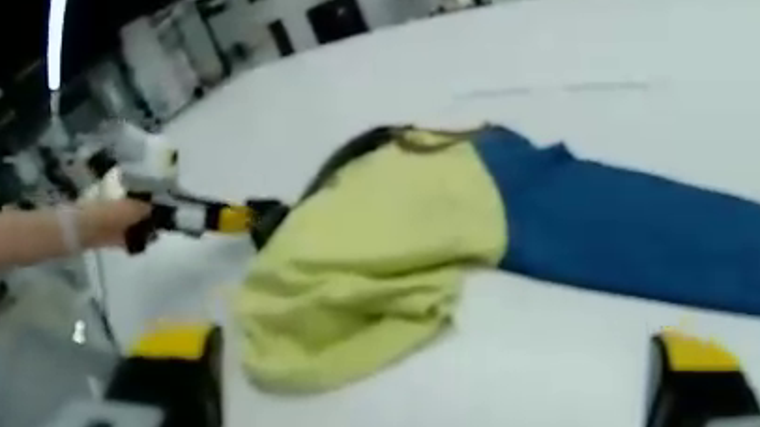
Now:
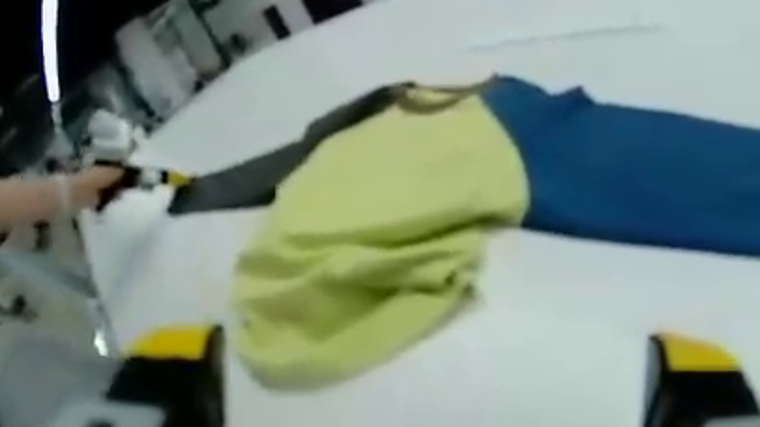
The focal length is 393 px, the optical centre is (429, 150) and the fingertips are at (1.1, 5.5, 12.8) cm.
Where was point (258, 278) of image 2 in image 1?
[262, 295]
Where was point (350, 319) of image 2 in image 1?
[343, 337]
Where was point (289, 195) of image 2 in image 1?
[294, 224]
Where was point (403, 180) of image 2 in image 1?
[395, 217]
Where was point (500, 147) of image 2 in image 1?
[485, 193]
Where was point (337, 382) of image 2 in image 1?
[329, 393]
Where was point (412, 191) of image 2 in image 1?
[403, 229]
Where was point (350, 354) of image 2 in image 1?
[342, 369]
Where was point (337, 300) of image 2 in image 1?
[332, 320]
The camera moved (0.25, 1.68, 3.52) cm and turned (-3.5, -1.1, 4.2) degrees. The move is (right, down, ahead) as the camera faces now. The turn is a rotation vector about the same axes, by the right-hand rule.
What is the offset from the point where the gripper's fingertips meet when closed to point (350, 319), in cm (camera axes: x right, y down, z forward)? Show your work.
In image 1: (343, 337)
Lens distortion: too large to triangulate
Depth ≈ 23.1 cm
Right of the camera ≈ -5.0 cm
Down from the camera ≈ 10.8 cm
Offset = (right, down, depth) - fingertips = (-5.0, 10.8, 23.1) - (1.1, 5.5, 12.8) = (-6.1, 5.3, 10.3) cm
Between the fingers? no
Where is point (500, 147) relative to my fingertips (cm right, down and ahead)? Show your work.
In image 1: (485, 193)
Lens distortion: too large to triangulate
Depth ≈ 32.6 cm
Right of the camera = (x - centre x) * depth / focal length = (500 - 429) * 32.6 / 393 = 5.9 cm
Down from the camera = (y - centre y) * depth / focal length = (147 - 150) * 32.6 / 393 = -0.2 cm
Offset = (right, down, depth) - fingertips = (5.9, -0.2, 32.6) - (1.1, 5.5, 12.8) = (4.8, -5.7, 19.8) cm
Between the fingers? no
